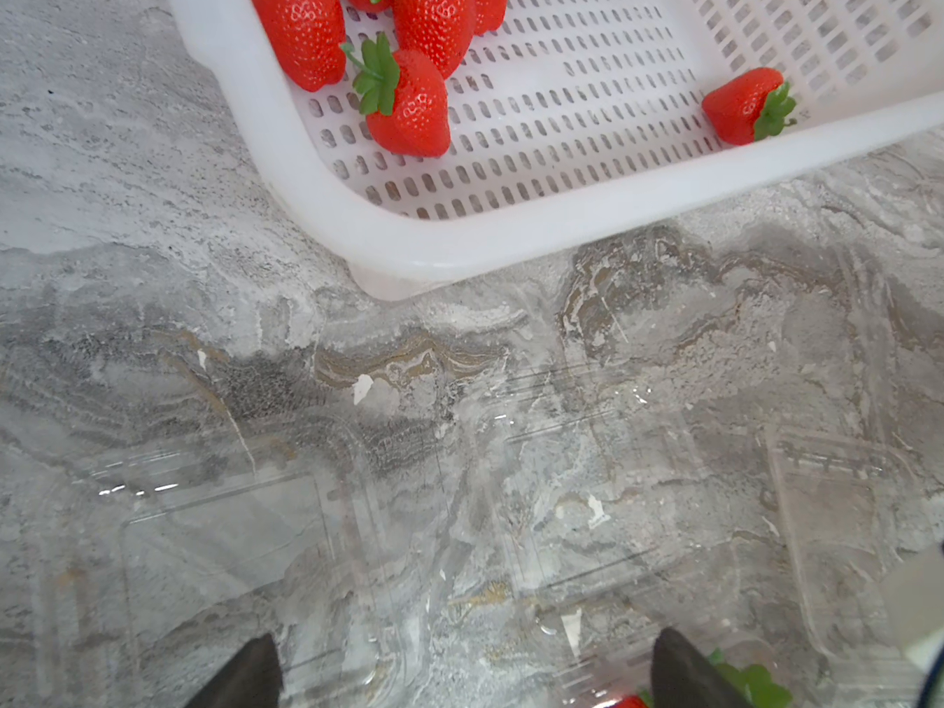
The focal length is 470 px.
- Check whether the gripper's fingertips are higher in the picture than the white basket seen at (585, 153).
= no
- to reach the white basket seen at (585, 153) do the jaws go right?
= yes
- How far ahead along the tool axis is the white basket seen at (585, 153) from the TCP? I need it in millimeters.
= 223
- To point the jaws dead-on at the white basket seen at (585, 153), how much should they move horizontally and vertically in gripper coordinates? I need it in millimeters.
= right: 67 and up: 78
